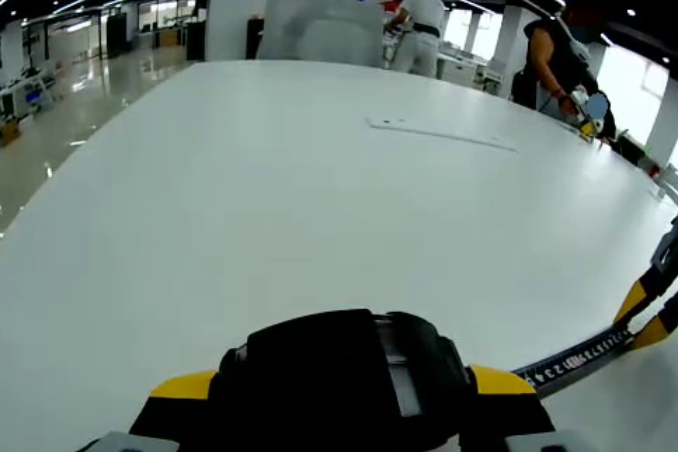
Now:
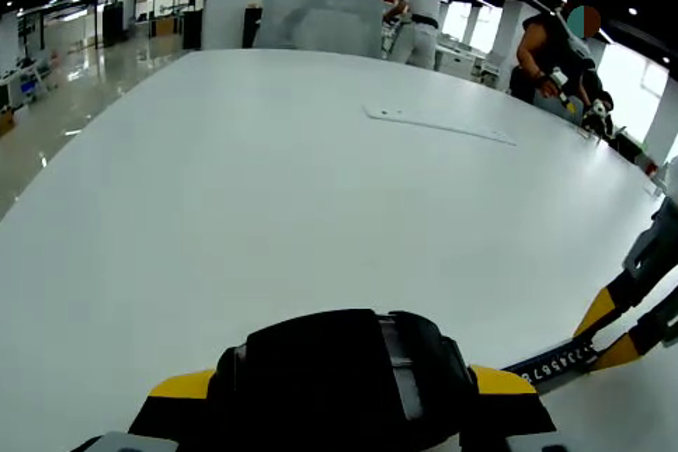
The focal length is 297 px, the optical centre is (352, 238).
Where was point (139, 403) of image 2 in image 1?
[141, 404]
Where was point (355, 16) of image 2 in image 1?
[357, 25]
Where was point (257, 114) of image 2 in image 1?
[260, 124]
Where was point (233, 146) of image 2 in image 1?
[237, 156]
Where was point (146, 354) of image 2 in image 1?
[151, 359]
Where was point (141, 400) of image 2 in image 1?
[142, 401]
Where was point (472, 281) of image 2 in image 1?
[474, 286]
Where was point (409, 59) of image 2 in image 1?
[411, 68]
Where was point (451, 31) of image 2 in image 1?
[452, 39]
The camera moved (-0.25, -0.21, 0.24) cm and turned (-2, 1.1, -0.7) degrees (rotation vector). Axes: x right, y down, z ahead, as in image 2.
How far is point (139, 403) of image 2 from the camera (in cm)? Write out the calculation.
In image 1: (141, 404)
Lens distortion: too large to triangulate
Depth ≈ 10.8 cm
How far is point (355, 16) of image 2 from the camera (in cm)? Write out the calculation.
In image 1: (357, 25)
Lens distortion: too large to triangulate
Depth ≈ 87.5 cm
